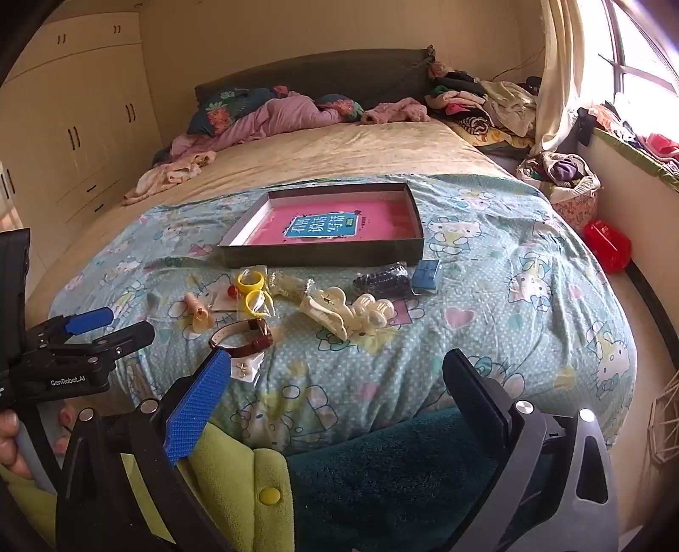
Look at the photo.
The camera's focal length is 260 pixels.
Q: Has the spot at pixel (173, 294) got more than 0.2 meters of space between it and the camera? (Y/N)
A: Y
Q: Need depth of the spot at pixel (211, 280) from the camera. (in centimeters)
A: 37.6
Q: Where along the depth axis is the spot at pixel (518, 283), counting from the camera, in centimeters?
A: 29.0
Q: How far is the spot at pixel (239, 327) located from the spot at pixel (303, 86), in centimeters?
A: 215.5
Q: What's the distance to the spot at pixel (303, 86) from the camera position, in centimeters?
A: 169.9
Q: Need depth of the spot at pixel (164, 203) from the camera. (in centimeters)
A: 77.2
